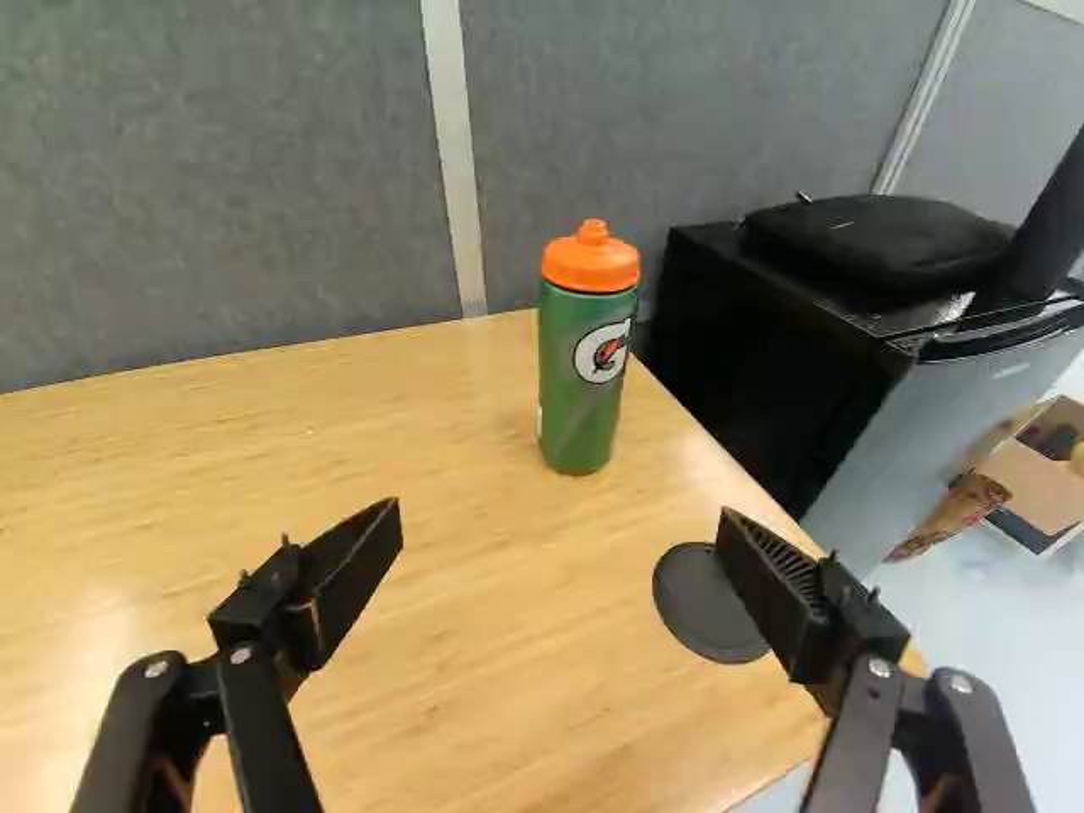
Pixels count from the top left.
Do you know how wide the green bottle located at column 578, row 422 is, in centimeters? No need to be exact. It's about 7 centimeters across.
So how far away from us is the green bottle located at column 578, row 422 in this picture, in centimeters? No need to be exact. The green bottle located at column 578, row 422 sits about 35 centimeters away.
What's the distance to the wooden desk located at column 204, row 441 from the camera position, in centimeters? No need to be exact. About 42 centimeters from the camera.
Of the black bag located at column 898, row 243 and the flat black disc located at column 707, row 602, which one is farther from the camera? The black bag lies farther out.
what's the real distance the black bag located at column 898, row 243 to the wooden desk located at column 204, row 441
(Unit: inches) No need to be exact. It's about 33 inches.
